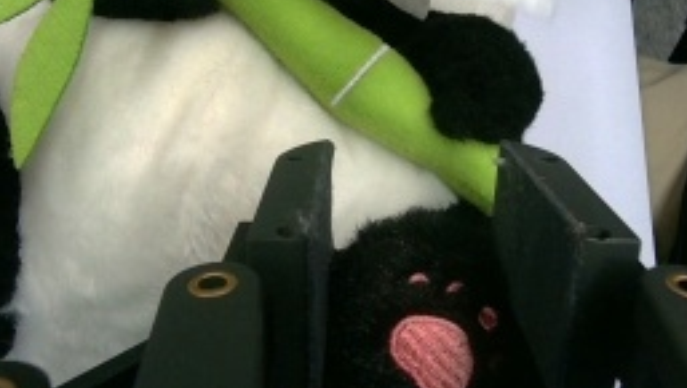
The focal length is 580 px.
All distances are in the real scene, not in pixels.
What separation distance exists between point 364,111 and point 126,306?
0.207 ft

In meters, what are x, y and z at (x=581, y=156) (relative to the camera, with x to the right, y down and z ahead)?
(0.097, -0.015, 0.231)

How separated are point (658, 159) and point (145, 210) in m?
0.341

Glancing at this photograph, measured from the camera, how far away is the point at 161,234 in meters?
0.119

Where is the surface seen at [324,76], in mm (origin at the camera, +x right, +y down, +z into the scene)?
(-4, -25, 120)

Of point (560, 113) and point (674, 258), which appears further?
point (674, 258)

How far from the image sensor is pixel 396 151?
0.124 m

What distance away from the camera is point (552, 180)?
0.265ft

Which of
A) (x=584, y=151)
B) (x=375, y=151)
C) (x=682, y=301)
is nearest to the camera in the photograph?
(x=682, y=301)

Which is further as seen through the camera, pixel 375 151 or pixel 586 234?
pixel 375 151

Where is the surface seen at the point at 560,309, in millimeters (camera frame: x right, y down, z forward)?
(27, 14, 73)

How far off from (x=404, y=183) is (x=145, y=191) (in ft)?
0.173

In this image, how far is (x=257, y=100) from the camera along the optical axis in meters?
0.123

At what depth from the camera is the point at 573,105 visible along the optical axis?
239 mm

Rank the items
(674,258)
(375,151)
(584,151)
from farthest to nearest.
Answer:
(674,258) → (584,151) → (375,151)

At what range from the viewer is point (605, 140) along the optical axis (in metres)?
0.234

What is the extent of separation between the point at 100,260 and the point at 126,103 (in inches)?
1.26

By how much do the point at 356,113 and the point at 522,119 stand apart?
1.40 inches

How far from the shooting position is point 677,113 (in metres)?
0.364

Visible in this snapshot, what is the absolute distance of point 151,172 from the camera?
11.7 centimetres

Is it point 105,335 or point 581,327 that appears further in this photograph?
point 105,335

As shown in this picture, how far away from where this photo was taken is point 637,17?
1.073 m

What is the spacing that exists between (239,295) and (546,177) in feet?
0.150
